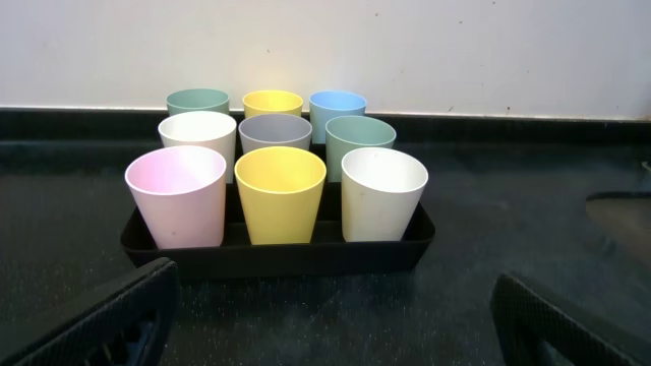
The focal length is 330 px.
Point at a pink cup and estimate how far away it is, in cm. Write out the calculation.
Pixel: (175, 178)
Edges: (174, 147), (180, 247)
Span in pixels = √((180 − 174)² + (247 − 147)²) = 100 px
Physical span ≈ 9.1 cm
Depth = focal length × physical span ÷ span in pixels = 330 × 9.1 ÷ 100 = 30.0 cm
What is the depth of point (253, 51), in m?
0.46
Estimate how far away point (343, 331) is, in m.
0.26
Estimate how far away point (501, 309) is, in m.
0.09
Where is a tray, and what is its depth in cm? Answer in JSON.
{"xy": [238, 259], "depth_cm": 28.1}
